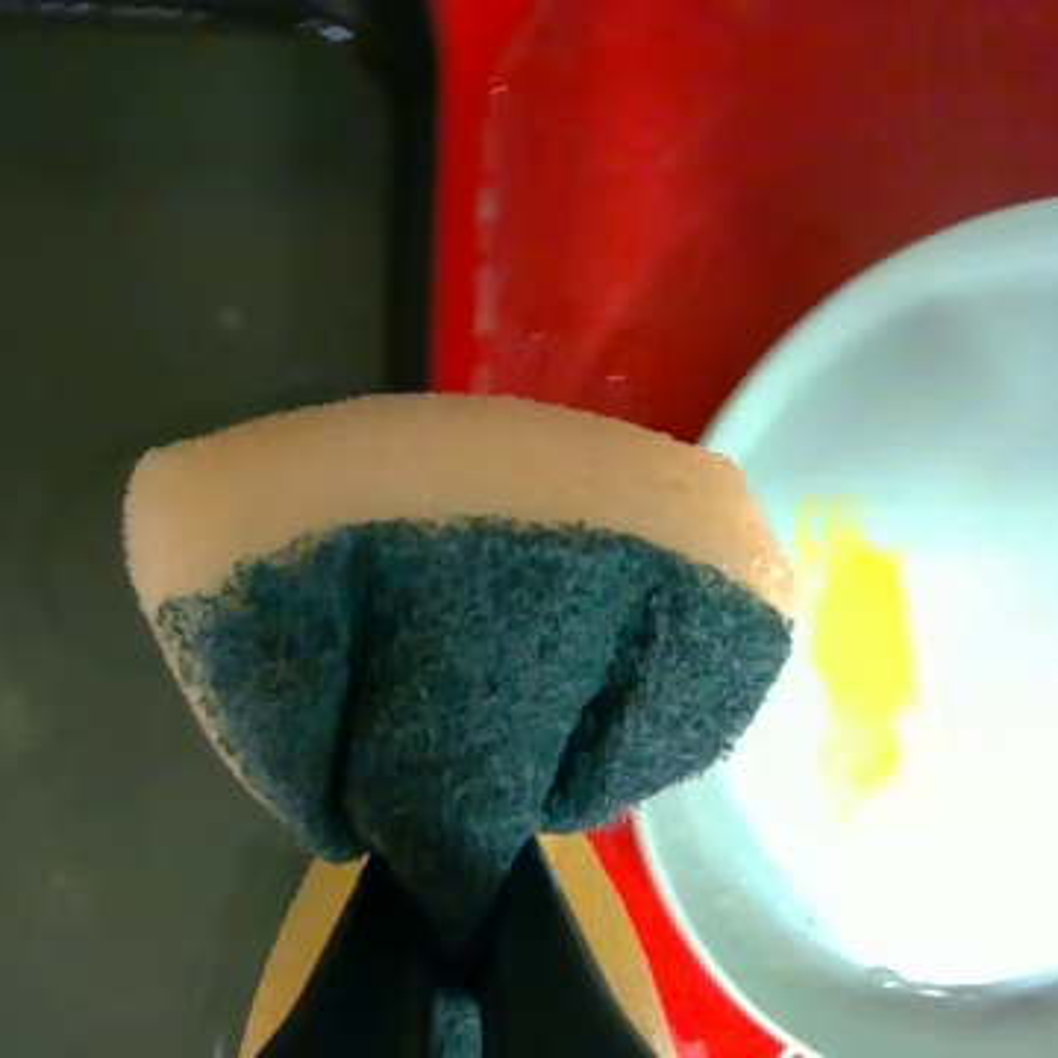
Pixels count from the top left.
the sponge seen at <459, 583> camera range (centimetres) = 7.0
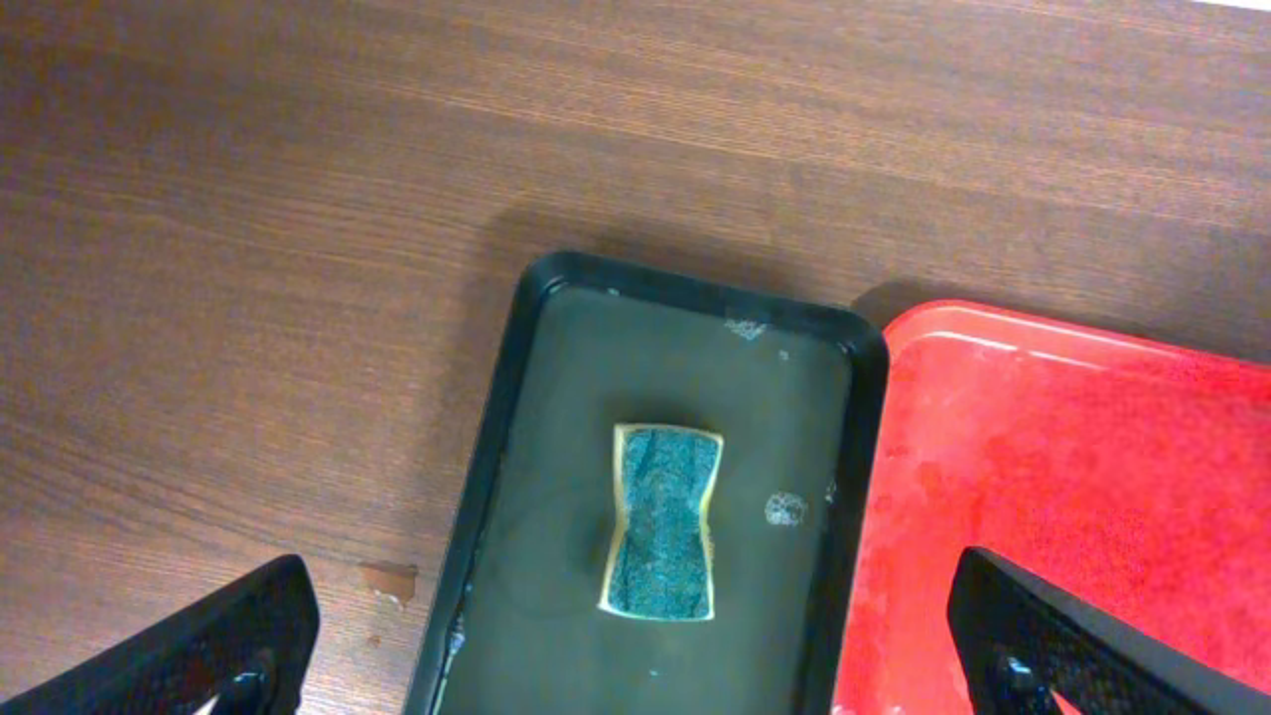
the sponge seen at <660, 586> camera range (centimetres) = 30.5
